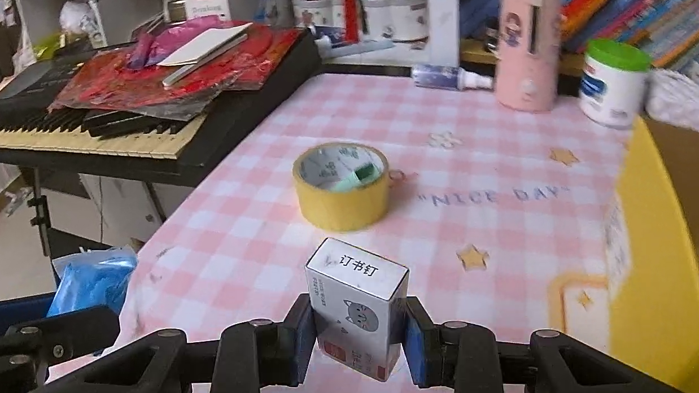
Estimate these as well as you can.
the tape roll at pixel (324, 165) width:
8 cm
